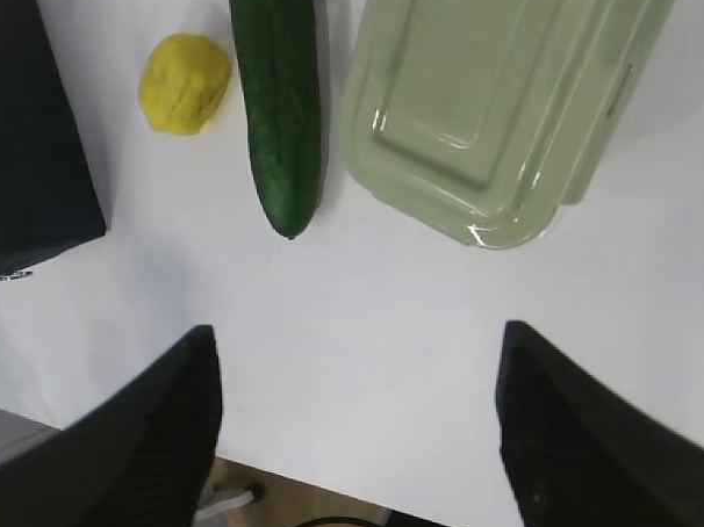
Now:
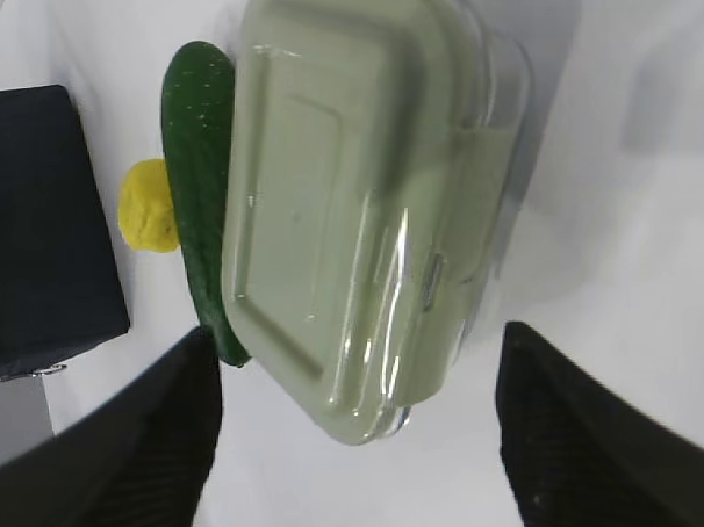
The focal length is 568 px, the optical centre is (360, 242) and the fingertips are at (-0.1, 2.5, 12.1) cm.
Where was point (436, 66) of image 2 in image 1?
out of view
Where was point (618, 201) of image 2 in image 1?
out of view
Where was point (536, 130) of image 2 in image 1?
out of view
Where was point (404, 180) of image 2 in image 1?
out of view
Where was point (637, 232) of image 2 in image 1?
out of view
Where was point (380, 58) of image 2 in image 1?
out of view
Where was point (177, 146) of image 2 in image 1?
[255, 7]
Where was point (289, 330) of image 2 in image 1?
[440, 156]
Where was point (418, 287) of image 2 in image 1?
[608, 91]
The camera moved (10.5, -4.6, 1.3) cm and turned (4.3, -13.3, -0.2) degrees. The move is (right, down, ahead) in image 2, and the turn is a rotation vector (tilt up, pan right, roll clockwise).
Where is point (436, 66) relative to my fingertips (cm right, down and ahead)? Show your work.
Same point in image 1: out of view, so can't triangulate
Depth ≈ 13.0 cm
Right of the camera = (x - centre x) × depth / focal length = (436 - 360) × 13.0 / 568 = 1.7 cm
Down from the camera = (y - centre y) × depth / focal length = (66 - 242) × 13.0 / 568 = -4.0 cm
Offset = (right, down, depth) - fingertips = (1.7, -4.0, 13.0) - (-0.1, 2.5, 12.1) = (1.8, -6.5, 0.9) cm
Between the fingers? no
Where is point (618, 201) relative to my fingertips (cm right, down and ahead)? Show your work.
Same point in image 1: out of view, so can't triangulate
Depth ≈ 16.1 cm
Right of the camera = (x - centre x) × depth / focal length = (618 - 360) × 16.1 / 568 = 7.3 cm
Down from the camera = (y - centre y) × depth / focal length = (201 - 242) × 16.1 / 568 = -1.2 cm
Offset = (right, down, depth) - fingertips = (7.3, -1.2, 16.1) - (-0.1, 2.5, 12.1) = (7.4, -3.7, 4.0) cm
Between the fingers? no
